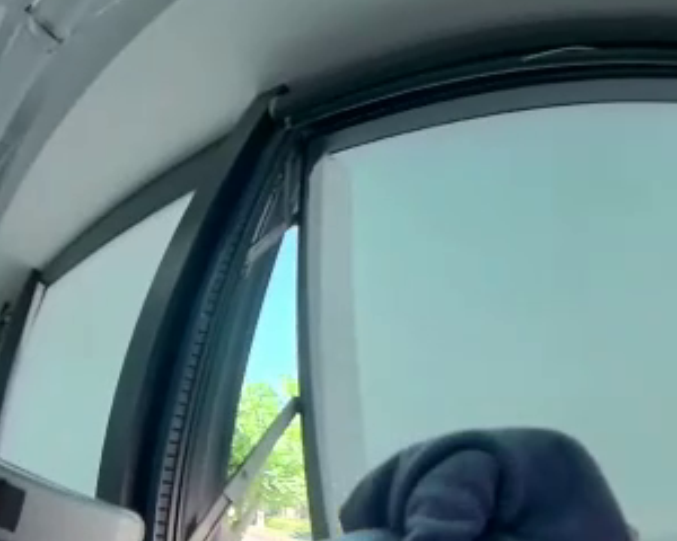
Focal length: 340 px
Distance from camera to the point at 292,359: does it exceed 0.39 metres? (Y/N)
Y
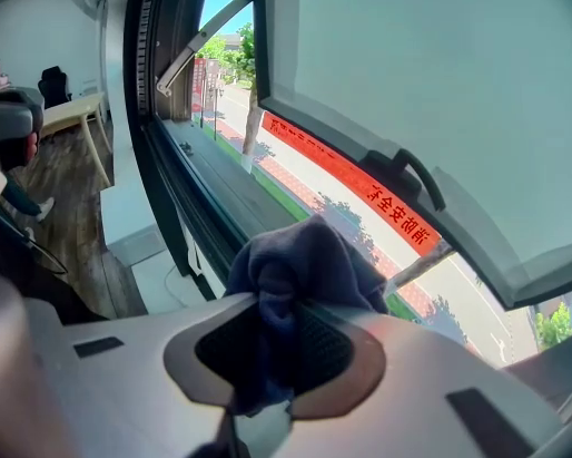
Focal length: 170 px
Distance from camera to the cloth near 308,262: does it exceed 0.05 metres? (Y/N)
Y
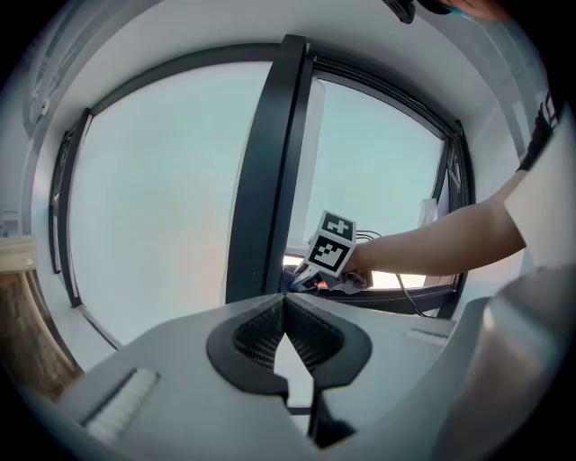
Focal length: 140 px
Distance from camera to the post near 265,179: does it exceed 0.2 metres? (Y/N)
Y
